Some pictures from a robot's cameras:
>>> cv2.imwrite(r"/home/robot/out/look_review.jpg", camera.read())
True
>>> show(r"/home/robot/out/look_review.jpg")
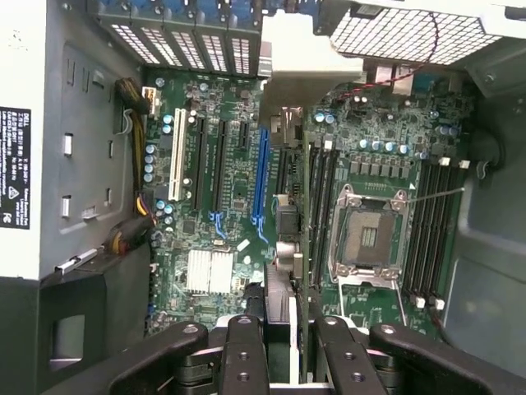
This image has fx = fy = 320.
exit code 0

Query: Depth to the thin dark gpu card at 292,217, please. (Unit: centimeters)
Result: Maybe 13.0 cm.
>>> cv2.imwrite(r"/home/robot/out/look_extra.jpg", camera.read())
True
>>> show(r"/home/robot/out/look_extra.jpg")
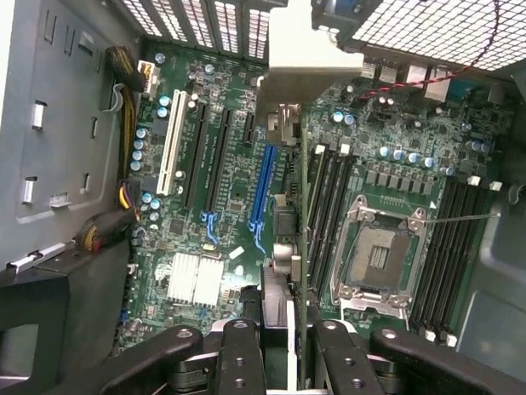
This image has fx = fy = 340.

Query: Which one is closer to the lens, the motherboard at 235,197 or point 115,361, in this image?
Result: Point 115,361, by the look of it.
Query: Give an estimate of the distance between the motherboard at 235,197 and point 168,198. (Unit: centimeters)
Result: My estimate is 5.7 cm.
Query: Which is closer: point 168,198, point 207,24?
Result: Point 207,24 is the nearer one.
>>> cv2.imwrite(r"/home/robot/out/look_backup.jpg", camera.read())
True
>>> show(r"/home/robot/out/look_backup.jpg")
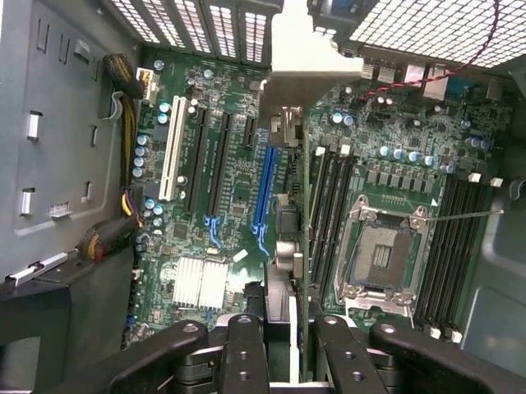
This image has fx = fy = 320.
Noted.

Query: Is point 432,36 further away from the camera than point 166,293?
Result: no
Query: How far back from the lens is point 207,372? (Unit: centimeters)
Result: About 9.8 cm.
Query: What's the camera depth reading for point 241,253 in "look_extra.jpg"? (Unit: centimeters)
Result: I'd say 29.7 cm.
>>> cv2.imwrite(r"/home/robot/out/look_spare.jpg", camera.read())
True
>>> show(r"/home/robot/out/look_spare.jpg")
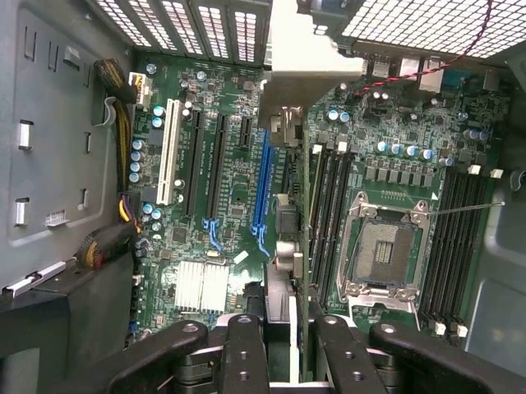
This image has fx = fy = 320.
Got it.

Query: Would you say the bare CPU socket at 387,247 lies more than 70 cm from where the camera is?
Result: no
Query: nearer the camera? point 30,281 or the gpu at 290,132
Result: the gpu at 290,132
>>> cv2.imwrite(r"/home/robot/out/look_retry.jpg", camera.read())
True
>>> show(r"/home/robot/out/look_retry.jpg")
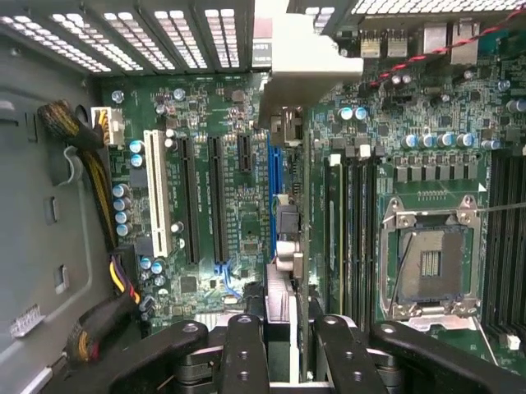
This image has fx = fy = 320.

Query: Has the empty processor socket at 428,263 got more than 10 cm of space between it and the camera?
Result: yes
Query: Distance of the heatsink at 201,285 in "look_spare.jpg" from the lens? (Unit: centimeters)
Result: About 28.5 cm.
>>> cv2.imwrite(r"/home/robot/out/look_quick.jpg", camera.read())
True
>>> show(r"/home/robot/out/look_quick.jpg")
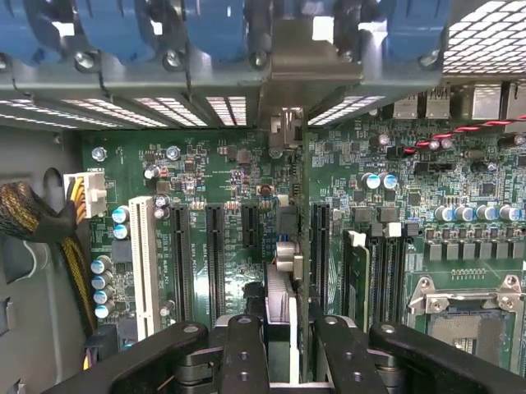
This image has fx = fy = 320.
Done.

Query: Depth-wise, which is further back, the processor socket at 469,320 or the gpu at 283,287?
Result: Looks like the processor socket.
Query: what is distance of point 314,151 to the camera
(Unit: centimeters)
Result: It's about 18.8 cm away.
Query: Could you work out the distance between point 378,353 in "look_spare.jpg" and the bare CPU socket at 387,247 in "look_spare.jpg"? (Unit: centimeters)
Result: ~20.9 cm
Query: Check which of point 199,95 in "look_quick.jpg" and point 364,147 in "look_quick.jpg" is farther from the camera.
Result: It would be point 364,147 in "look_quick.jpg".
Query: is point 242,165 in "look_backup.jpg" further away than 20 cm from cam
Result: yes
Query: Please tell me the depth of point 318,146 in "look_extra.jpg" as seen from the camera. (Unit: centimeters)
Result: 27.2 cm.
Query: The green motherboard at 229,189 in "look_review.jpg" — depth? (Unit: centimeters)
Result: Somewhere near 32.1 cm.
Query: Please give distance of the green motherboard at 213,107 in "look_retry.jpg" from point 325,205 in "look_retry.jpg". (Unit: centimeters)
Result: Estimated: 10.4 cm.
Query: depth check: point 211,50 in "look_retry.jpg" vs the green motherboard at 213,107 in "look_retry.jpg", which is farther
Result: It would be the green motherboard at 213,107 in "look_retry.jpg".
